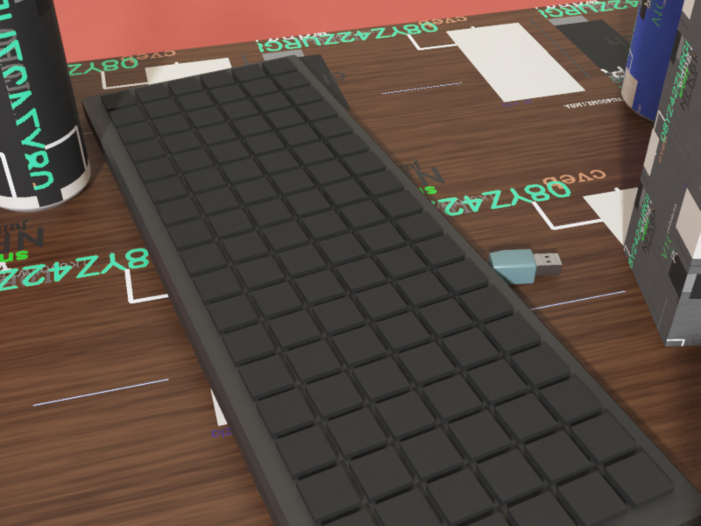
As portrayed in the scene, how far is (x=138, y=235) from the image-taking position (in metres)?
0.420

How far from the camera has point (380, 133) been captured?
492 mm

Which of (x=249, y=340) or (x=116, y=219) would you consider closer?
(x=249, y=340)

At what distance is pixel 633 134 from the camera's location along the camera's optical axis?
491 millimetres

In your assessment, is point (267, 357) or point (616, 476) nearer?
point (616, 476)

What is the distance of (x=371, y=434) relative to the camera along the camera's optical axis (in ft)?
1.001

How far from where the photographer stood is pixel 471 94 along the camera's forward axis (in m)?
0.526

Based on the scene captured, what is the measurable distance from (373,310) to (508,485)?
0.094 m

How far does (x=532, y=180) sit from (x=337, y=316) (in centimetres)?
15.8

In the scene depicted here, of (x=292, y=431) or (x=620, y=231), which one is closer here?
(x=292, y=431)

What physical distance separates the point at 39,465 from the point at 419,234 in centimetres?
18.1

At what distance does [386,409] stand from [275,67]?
0.876 ft

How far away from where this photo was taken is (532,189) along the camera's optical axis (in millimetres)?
449

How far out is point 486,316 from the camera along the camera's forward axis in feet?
1.152

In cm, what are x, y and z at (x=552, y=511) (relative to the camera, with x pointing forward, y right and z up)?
(28.1, 6.4, -7.9)

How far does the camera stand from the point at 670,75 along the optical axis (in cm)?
35.0

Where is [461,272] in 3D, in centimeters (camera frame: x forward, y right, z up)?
(37.2, 4.7, -0.4)
